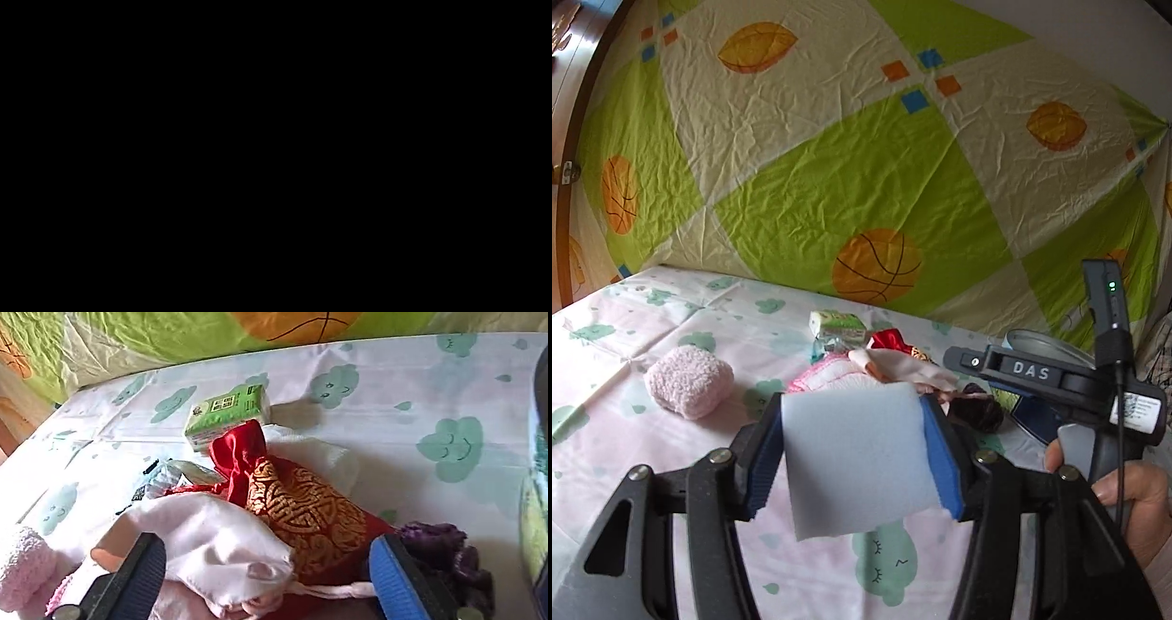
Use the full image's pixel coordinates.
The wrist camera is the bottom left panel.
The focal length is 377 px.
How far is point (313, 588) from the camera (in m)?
0.14
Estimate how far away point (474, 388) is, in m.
0.26
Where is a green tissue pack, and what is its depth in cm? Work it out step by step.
Pixel: (229, 412)
Endpoints: (184, 436), (267, 397)
Size in the image = sqrt((267 - 184)**2 + (436 - 397)**2) = 92 px
True size ~ 7.6 cm
Depth = focal length * true size / size in the image = 377 * 7.6 / 92 = 31.1 cm
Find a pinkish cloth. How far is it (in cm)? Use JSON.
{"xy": [220, 547], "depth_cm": 16.0}
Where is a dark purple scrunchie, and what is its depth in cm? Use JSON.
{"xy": [452, 553], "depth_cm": 14.6}
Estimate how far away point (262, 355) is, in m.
0.42
